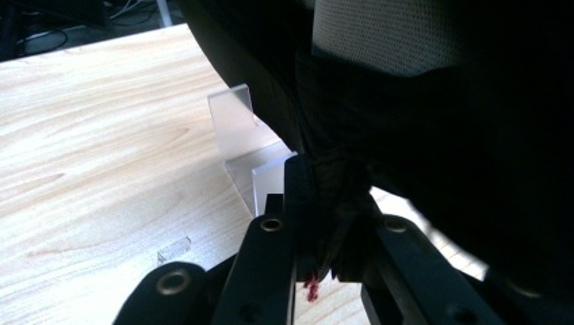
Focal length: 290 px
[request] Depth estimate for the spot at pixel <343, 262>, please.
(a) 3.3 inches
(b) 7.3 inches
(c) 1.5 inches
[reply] (a)
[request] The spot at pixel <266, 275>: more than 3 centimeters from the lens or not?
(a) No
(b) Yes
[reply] (b)
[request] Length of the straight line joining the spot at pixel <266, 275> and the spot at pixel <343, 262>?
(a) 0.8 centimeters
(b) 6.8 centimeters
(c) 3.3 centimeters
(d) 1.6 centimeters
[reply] (c)
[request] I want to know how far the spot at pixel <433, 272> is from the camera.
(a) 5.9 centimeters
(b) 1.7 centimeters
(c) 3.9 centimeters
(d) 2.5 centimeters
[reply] (a)
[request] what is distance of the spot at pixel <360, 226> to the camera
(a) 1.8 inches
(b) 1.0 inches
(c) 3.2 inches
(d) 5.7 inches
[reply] (c)
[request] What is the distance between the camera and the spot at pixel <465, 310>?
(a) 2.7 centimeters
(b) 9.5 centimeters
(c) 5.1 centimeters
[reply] (c)
